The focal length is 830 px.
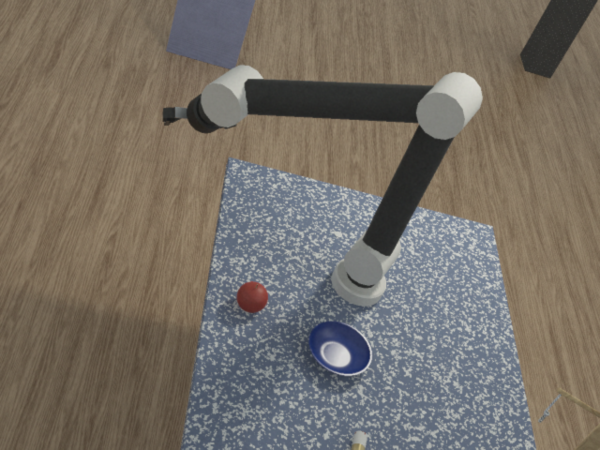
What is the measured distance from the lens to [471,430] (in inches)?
67.57

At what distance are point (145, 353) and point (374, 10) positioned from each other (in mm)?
2551

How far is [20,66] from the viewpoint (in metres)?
3.11

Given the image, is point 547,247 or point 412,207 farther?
point 547,247

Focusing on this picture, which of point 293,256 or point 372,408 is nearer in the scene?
point 372,408

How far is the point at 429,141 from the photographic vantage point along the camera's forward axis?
1588mm

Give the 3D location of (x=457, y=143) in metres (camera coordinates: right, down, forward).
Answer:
(0.688, -0.353, 3.637)

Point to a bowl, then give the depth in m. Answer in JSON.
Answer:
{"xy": [339, 348], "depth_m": 1.762}

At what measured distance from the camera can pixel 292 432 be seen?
62.31 inches

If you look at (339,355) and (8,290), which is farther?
(8,290)

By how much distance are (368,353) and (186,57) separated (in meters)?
2.08

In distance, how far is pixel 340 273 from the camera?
1.88 metres

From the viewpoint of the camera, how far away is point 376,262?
1.78 m

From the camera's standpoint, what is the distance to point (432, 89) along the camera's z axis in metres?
1.54

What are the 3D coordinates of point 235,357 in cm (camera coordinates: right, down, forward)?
(-12.8, 26.5, 166.7)

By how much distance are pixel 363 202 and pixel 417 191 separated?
47.1 cm

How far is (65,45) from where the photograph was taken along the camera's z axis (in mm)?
3284

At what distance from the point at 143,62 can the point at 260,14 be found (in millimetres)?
779
